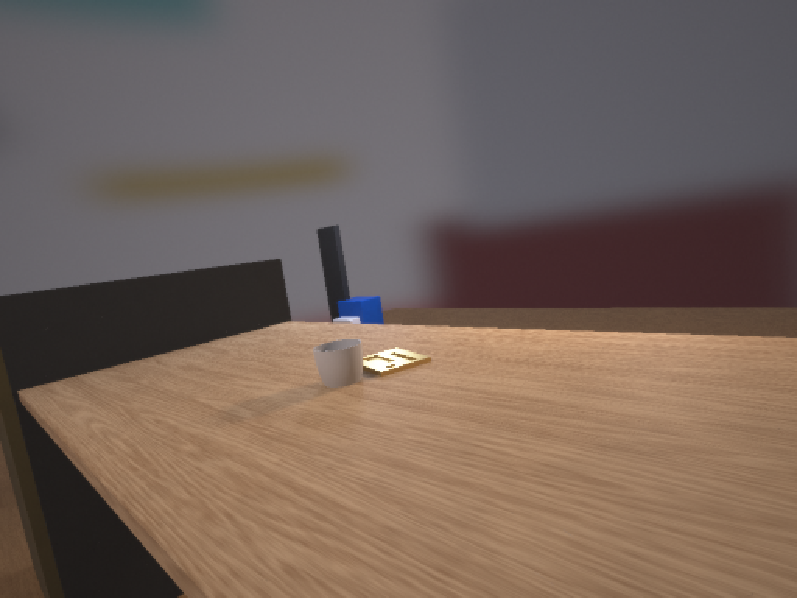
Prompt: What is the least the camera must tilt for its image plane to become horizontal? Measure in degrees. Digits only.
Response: 83

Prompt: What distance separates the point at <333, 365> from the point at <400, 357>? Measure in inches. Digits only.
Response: 8

